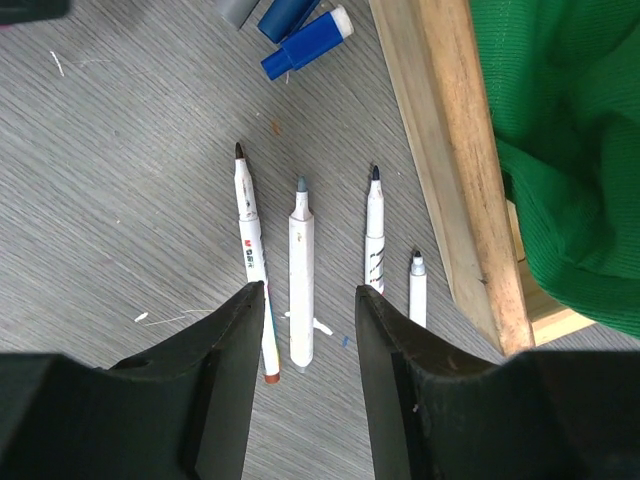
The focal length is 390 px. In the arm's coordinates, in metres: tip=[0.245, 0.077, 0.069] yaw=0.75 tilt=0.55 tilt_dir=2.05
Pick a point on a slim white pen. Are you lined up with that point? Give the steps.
Slim white pen: at (250, 222)
Spot straight below the gripper: (294, 246)
Error right in the picture ≈ -0.021 m
Error up in the picture ≈ 0.013 m
Picture right, in the arm's axes = (cos(yaw), sin(yaw)) = (cos(0.75), sin(0.75)) = (0.732, 0.682)
Picture up, in the arm's axes = (-sin(yaw), cos(yaw)) = (-0.682, 0.732)
Move = error right · picture right + error up · picture up = -0.021 · (0.732, 0.682) + 0.013 · (-0.682, 0.732) = (-0.024, -0.005) m
Target = tip + move = (0.245, 0.077) + (-0.024, -0.005) = (0.221, 0.072) m
Distance to move = √((-0.024)² + (-0.005)²) = 0.025 m
Lined up (within 0.02 m)? 0.025 ≥ 0.02, so no
